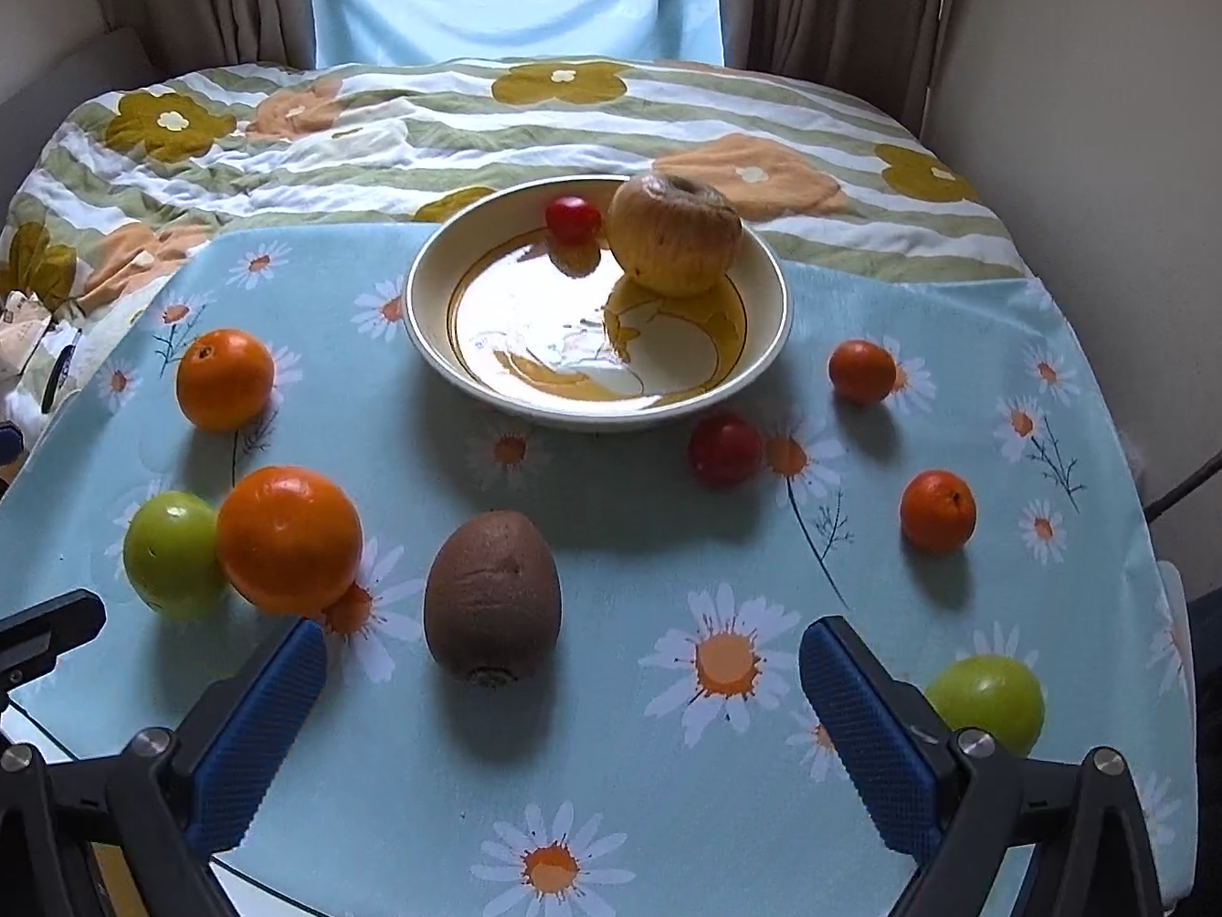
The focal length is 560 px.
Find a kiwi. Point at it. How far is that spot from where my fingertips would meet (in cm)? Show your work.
Where the fingertips would meet: at (564, 619), depth ≈ 12.9 cm
Kiwi: at (494, 604), depth ≈ 18.0 cm
Forward = object depth − fingertip depth = 18.0 − 12.9 = 5.1 cm
Right of the fingertips ≈ -2.2 cm
Down from the fingertips ≈ 0.9 cm
Distance = √(forward² + right² + down²) = √(5.1² + (-2.2)² + 0.9²) = 5.6 cm
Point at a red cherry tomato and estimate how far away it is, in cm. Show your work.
Location: (722, 451)
Opposite edges: (697, 424), (750, 477)
Size in the image = √((750 − 697)² + (477 − 424)²) = 75 px
True size ≈ 3.2 cm
Depth = focal length × true size ÷ size in the image = 560 × 3.2 ÷ 75 = 23.9 cm
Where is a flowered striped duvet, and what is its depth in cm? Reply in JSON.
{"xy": [139, 179], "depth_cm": 76.0}
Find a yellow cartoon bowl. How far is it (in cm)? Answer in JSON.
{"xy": [535, 327], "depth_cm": 29.0}
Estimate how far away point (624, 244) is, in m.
0.269
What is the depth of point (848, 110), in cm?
90.5
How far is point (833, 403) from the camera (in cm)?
26.4
